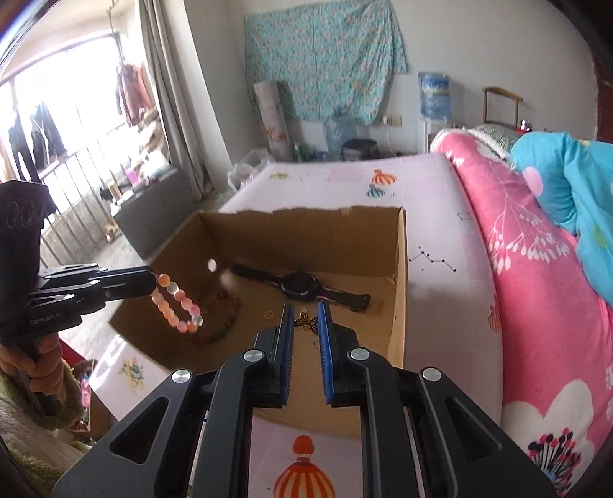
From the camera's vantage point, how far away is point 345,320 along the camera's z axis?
27.8cm

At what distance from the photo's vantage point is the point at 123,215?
1167 millimetres

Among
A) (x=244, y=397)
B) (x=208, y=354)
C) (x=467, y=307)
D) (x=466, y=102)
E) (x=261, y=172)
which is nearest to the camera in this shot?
(x=244, y=397)

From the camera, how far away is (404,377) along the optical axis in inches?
2.79

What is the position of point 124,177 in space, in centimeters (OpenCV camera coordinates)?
(-152.5, -65.2, 150.5)

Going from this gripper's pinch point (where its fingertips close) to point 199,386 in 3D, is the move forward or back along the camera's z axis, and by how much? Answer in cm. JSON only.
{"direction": "back", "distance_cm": 6.1}

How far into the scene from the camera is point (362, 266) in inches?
12.27

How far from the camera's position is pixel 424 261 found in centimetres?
31.0

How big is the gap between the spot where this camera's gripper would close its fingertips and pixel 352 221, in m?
0.167

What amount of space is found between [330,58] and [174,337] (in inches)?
79.70

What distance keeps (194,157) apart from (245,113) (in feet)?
1.868

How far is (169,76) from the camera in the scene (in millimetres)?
1131

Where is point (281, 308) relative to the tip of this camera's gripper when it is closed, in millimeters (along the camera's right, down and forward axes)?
(-31, 37, 182)

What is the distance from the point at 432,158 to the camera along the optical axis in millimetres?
520

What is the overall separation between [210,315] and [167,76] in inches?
71.83

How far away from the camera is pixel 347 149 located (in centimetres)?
152.2

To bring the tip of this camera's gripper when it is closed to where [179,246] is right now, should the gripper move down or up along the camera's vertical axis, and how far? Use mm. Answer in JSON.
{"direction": "up", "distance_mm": 47}

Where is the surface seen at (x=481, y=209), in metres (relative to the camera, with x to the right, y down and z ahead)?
(0.338, -0.084, 0.350)

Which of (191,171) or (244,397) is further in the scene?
(191,171)

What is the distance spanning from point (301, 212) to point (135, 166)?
6.521 ft

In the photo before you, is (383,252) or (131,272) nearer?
(131,272)

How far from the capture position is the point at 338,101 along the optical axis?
1630mm

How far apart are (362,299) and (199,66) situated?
178.8cm

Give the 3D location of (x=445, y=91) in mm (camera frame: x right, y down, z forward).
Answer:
(1006, -1152, 1143)

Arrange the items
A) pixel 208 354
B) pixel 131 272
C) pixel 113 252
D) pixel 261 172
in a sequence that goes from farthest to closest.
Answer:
1. pixel 113 252
2. pixel 261 172
3. pixel 208 354
4. pixel 131 272

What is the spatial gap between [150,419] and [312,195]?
0.524 meters

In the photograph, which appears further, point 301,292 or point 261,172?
point 261,172
